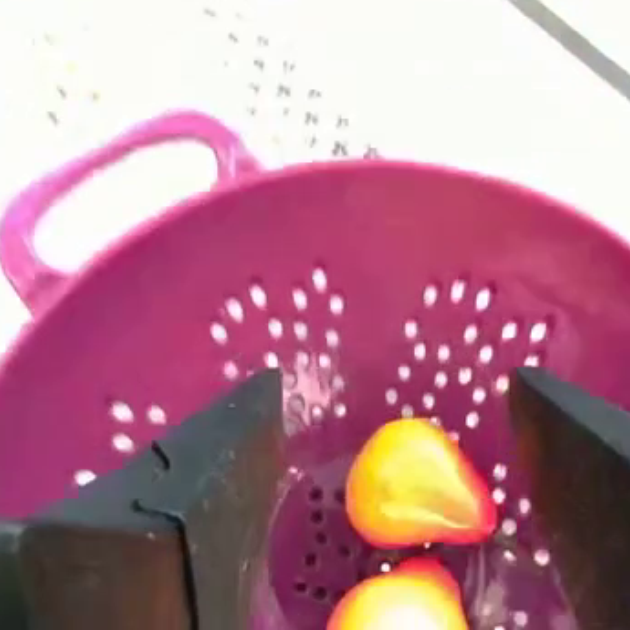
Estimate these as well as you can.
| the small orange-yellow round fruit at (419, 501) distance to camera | 142 mm. |
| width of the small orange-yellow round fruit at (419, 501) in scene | 34 mm. |
